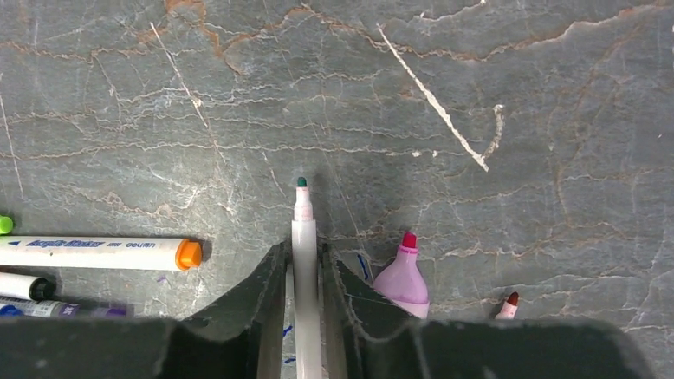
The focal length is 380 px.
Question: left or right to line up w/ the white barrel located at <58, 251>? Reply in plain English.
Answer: Left!

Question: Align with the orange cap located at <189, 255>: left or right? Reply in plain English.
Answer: Confirmed: left.

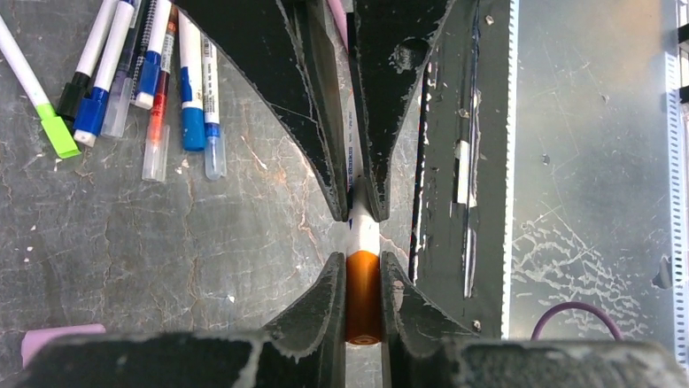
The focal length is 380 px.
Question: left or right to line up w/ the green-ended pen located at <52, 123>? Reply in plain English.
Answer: Left!

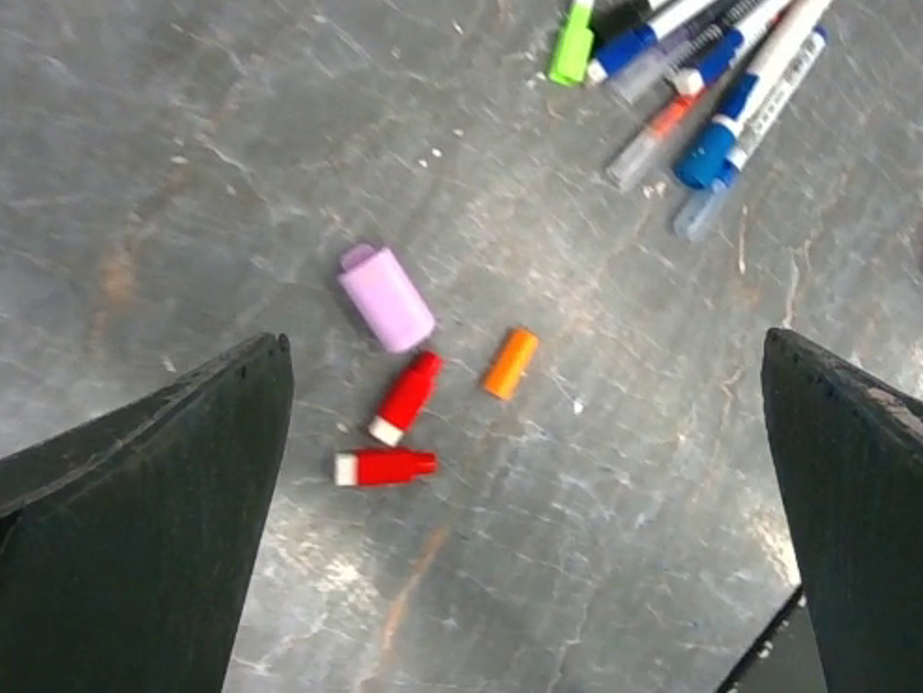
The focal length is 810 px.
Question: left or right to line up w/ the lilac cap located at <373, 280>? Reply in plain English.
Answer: Left!

